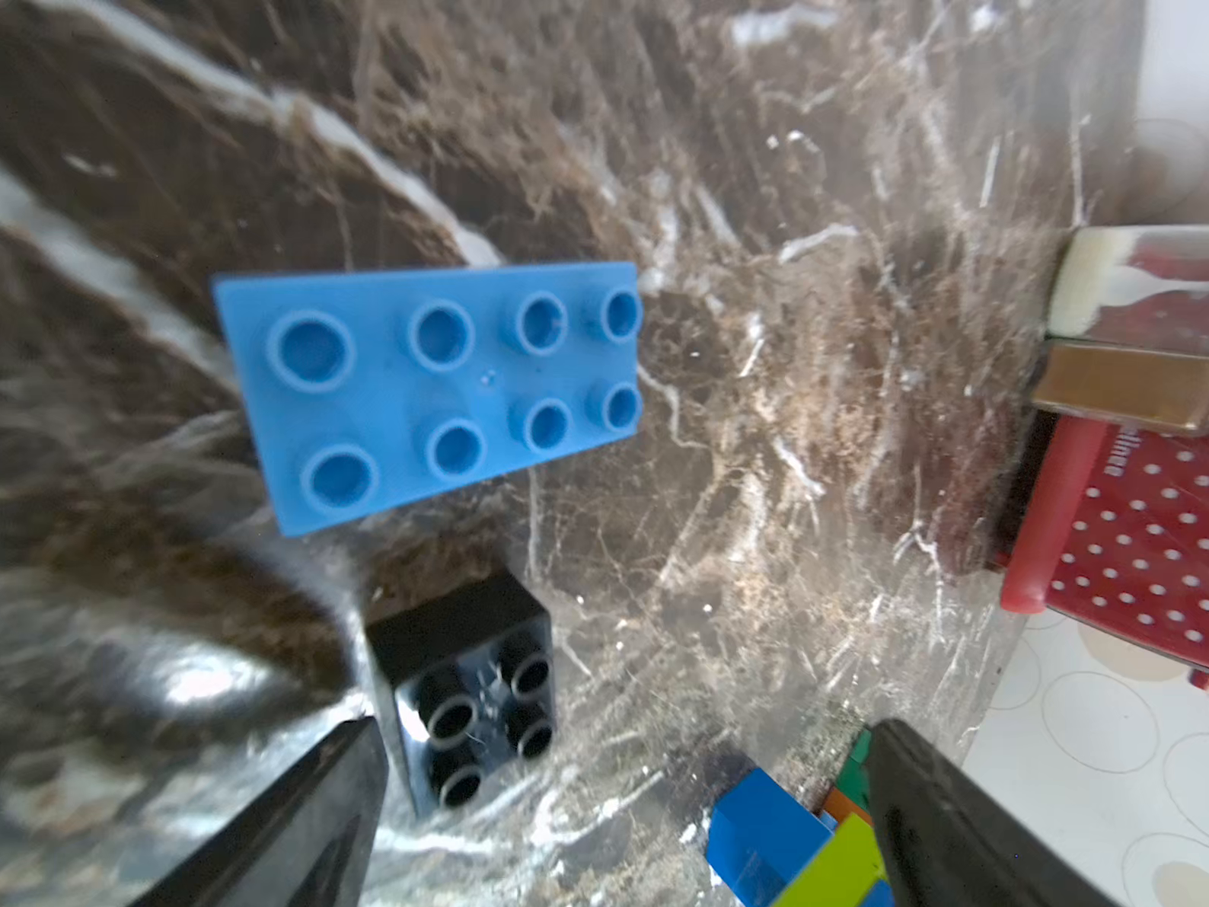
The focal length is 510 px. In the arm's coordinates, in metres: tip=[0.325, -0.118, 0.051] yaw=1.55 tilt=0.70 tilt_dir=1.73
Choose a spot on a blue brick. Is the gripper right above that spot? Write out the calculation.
Blue brick: at (421, 382)
Spot straight below the gripper: (561, 683)
Gap right in the picture: about -0.021 m
Gap up in the picture: about 0.064 m
Picture right, in the arm's axes = (cos(yaw), sin(yaw)) = (cos(1.55), sin(1.55)) = (0.021, 1.000)
Picture up, in the arm's axes = (-sin(yaw), cos(yaw)) = (-1.000, 0.021)
Move = gap right * picture right + gap up * picture up = -0.021 * (0.021, 1.000) + 0.064 * (-1.000, 0.021) = (-0.064, -0.020) m
Goal = tip + move = (0.325, -0.118) + (-0.064, -0.020) = (0.261, -0.138) m
Length of the move = sqrt((-0.064)^2 + (-0.020)^2) = 0.067 m
Lined up (within 0.02 m)? 0.067 >= 0.02, so no
